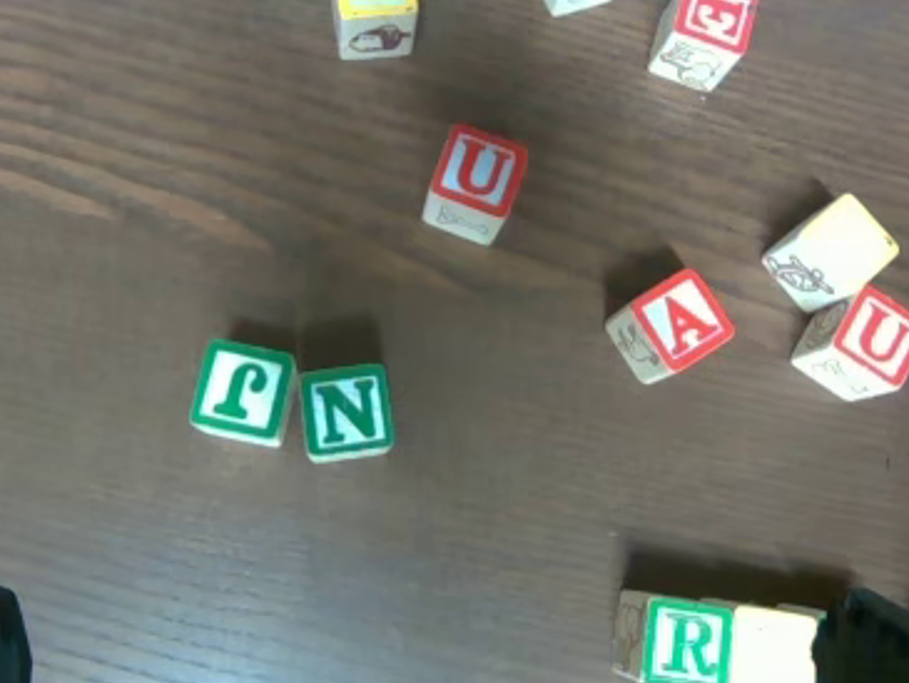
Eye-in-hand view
### Turn the image a quarter turn anticlockwise: which of the green-edged cube seen at (x=671, y=631) or the green-faced cube seen at (x=245, y=377) is then nearer the left-hand edge?
The green-faced cube

### Pushing the green-faced cube seen at (x=245, y=377) from its left side in the image, would it travel toward the middle or the edge of the photo?
The middle

### If the goal is to get the green-faced cube seen at (x=245, y=377) farther from the photo's vertical midline, should I tap its right or left side?
Right

